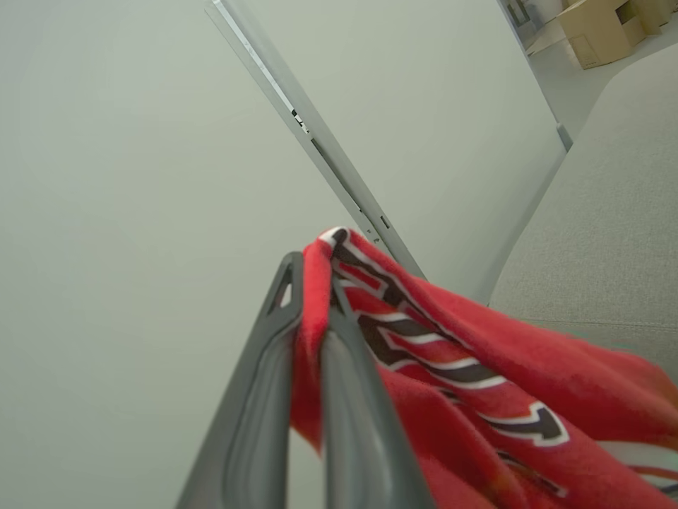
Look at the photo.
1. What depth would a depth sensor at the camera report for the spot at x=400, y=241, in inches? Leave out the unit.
35.0
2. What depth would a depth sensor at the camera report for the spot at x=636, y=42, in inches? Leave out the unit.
86.1
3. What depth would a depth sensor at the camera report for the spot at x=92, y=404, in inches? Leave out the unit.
19.0
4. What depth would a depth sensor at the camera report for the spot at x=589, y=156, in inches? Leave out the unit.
31.6
